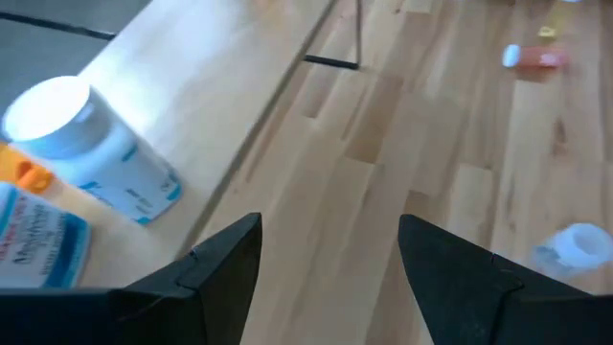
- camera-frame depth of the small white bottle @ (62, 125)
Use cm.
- 13.2 cm.
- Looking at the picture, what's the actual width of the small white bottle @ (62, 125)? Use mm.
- 40 mm.
